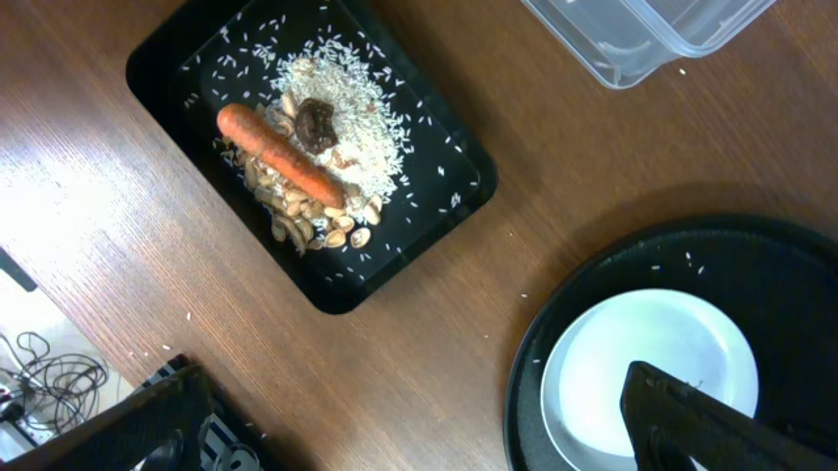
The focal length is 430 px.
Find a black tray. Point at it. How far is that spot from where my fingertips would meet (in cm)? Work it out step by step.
Where the fingertips would meet: pixel (416, 386), depth ≈ 9.5 cm
Black tray: pixel (335, 276), depth ≈ 38.4 cm
Ahead = object depth - fingertip depth = 38.4 - 9.5 = 28.9 cm
Right of the fingertips ≈ -7.5 cm
Down from the fingertips ≈ 0.3 cm
Straight-line distance = sqrt(ahead^2 + right^2 + down^2) = sqrt(28.9^2 + (-7.5)^2 + 0.3^2) = 29.9 cm
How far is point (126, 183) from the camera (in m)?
0.382
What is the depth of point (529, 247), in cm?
37.9
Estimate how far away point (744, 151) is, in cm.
36.6
